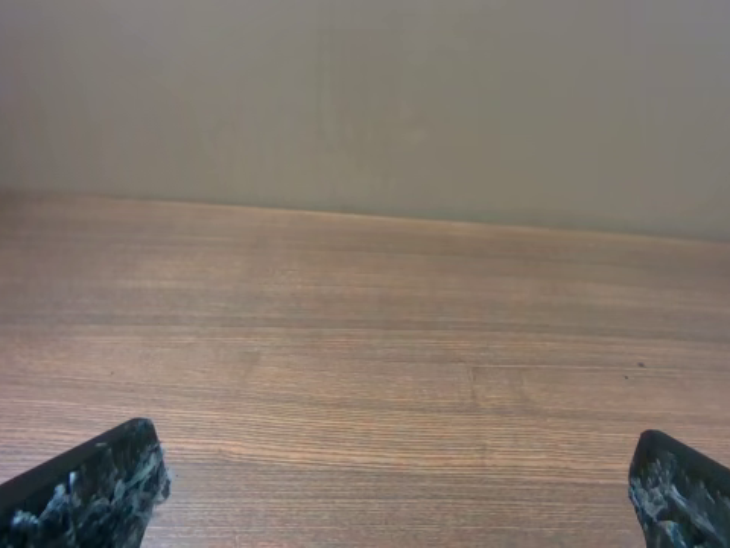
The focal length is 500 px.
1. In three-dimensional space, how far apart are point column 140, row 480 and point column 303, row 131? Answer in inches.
21.3 inches
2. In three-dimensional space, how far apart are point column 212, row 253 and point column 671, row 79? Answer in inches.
21.4 inches
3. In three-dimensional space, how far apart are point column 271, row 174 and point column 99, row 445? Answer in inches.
22.1 inches
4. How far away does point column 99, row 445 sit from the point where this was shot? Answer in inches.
3.2 inches
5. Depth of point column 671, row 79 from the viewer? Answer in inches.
20.9 inches
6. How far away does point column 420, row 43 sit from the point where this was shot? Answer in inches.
21.0 inches
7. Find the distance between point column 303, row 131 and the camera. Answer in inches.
23.3 inches
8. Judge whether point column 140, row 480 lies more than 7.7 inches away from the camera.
Nope
